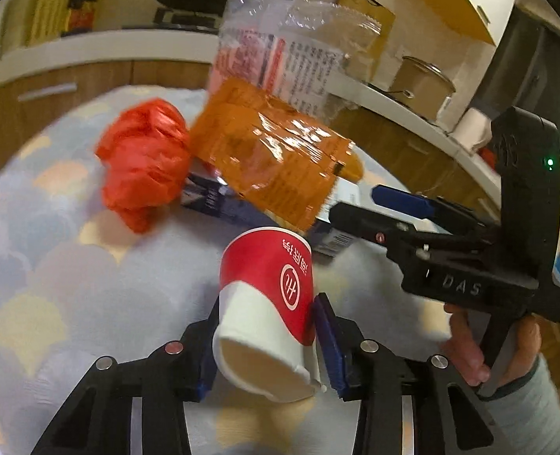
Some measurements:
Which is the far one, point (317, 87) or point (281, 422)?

I think point (317, 87).

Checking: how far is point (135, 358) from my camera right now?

Maybe 94mm.

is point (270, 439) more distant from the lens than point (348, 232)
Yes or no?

No

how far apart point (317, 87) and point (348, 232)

About 102mm.

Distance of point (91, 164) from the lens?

I'd estimate 164mm.

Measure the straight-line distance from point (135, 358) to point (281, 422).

84mm

